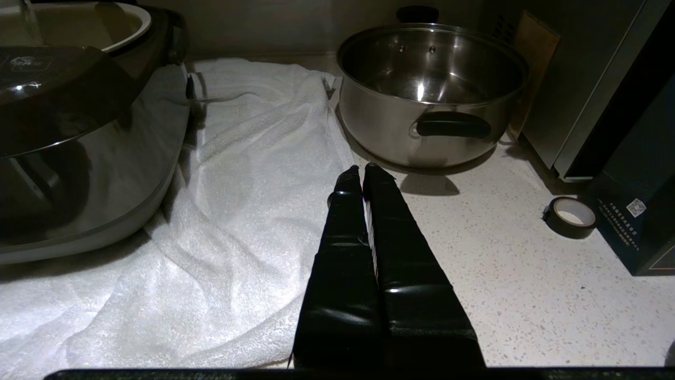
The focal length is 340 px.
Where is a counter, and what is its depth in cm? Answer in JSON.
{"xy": [527, 275], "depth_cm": 35.4}
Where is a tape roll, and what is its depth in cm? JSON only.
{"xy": [570, 216], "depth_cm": 39.6}
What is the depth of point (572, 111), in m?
0.388
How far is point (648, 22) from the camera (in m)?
0.300
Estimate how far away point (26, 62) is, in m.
0.237
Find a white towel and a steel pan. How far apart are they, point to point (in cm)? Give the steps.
White towel: at (248, 174), depth ≈ 43.9 cm
Steel pan: at (432, 89), depth ≈ 54.1 cm
Gap in the image plane ≈ 30.2 cm
Depth gap = 54.1 - 43.9 = 10.2 cm
Total distance = sqrt(gap in the image plane^2 + depth gap^2) = sqrt(30.2^2 + 10.2^2) = 31.9 cm
